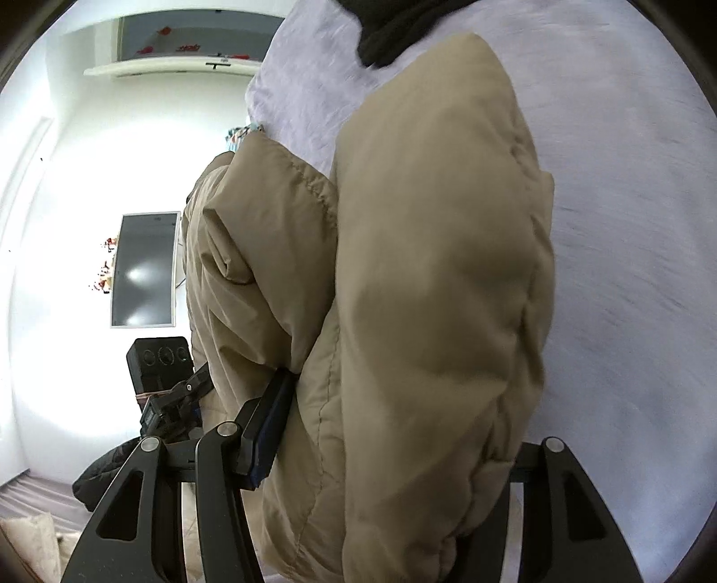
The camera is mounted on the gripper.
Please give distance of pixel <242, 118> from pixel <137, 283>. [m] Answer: 1.43
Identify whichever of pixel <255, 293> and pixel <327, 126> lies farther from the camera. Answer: pixel <327, 126>
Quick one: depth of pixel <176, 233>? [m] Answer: 1.36
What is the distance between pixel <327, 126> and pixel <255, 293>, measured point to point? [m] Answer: 0.40
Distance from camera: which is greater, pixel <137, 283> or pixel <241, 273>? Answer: pixel <137, 283>
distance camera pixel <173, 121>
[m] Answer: 1.37
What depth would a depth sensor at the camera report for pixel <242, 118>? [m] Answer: 1.65
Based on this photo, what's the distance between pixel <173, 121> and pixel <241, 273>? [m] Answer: 2.24
